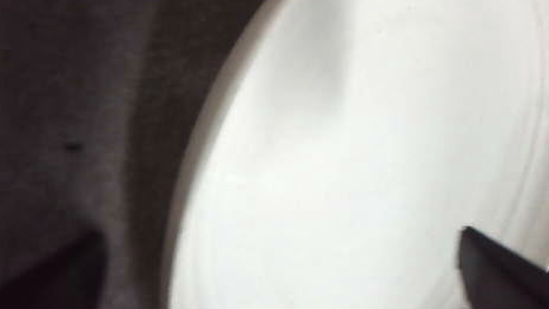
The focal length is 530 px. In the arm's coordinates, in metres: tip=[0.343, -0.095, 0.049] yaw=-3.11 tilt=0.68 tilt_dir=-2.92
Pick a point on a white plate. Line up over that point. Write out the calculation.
White plate: at (392, 152)
Spot straight below the gripper: (231, 212)
Gap right in the picture ≈ 0.070 m
Gap up in the picture ≈ 0.001 m
Picture right, in the arm's axes = (cos(yaw), sin(yaw)) = (cos(-3.11), sin(-3.11)) = (-1.000, -0.032)
Picture up, in the arm's axes = (-sin(yaw), cos(yaw)) = (0.032, -1.000)
Move = gap right · picture right + gap up · picture up = 0.070 · (-1.000, -0.032) + 0.001 · (0.032, -1.000) = (-0.070, -0.003) m
Target = tip + move = (0.343, -0.095) + (-0.070, -0.003) = (0.273, -0.098) m
Distance to move = √((-0.070)² + (-0.003)²) = 0.070 m
Already lined up (within 0.02 m)? 0.070 ≥ 0.02, so no
